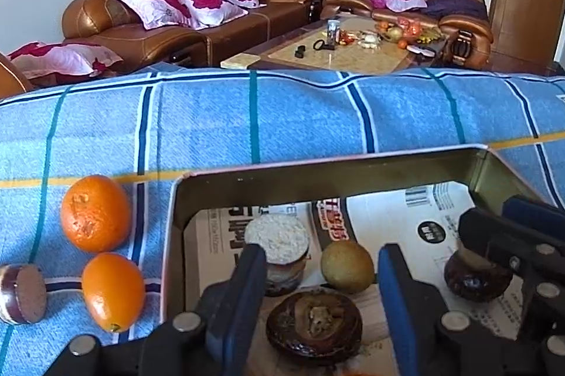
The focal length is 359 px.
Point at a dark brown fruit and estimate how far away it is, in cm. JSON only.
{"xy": [313, 326], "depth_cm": 14.0}
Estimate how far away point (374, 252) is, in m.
0.206
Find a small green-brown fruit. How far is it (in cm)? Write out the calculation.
Position in the image: (348, 267)
Endpoints: (340, 240), (353, 294)
Apparent size = sqrt((353 - 340)^2 + (294 - 240)^2) = 56 px
True size ≈ 2.8 cm
Depth = focal length * true size / apparent size = 359 * 2.8 / 56 = 17.9 cm
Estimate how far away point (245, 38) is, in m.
2.246
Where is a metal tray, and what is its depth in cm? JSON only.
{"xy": [332, 166], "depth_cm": 20.8}
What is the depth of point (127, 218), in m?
0.190
